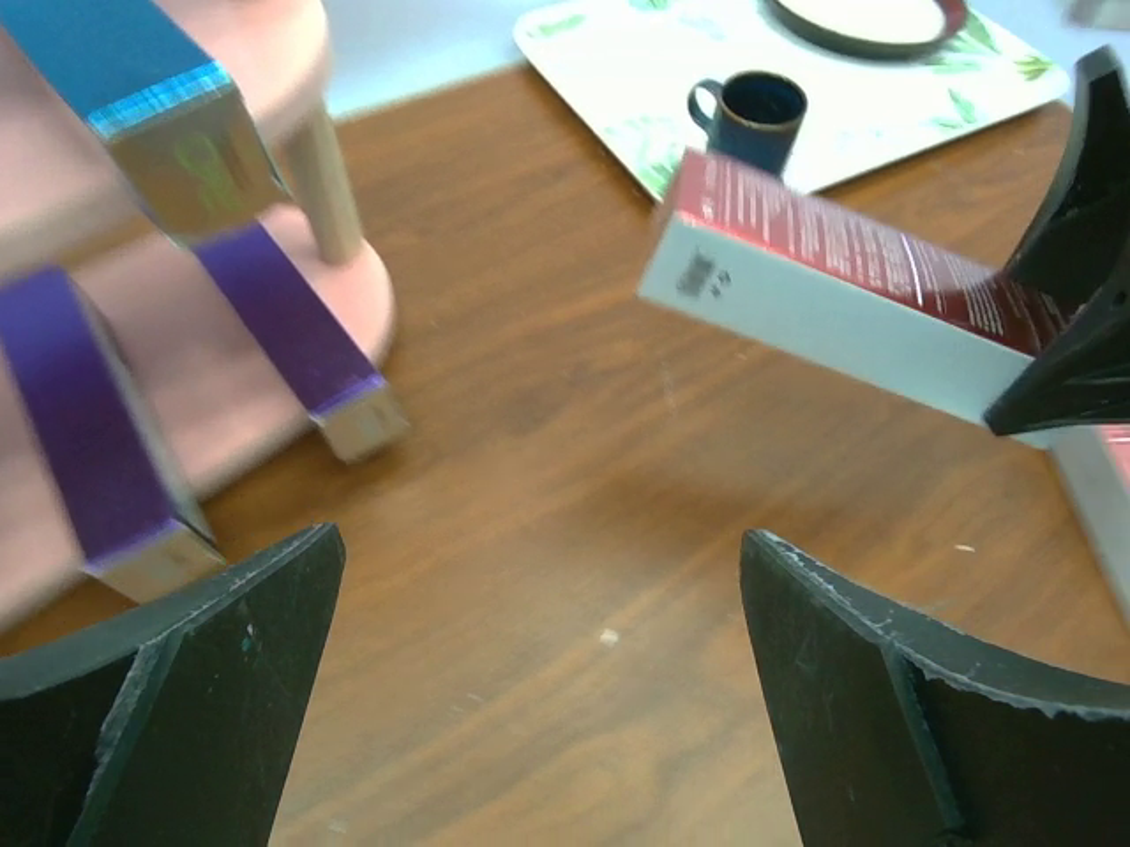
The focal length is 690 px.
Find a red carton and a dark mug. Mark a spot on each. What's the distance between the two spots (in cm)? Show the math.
Red carton: at (760, 260), depth ≈ 25.9 cm
Dark mug: at (751, 127), depth ≈ 45.7 cm
Difference across the image ≈ 14.6 cm
Depth difference = 45.7 - 25.9 = 19.8 cm
Straight-line distance = √(difference across the image² + depth difference²) = √(14.6² + 19.8²) = 24.6 cm
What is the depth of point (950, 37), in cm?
67.3
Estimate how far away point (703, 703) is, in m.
0.341
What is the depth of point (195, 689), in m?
0.089
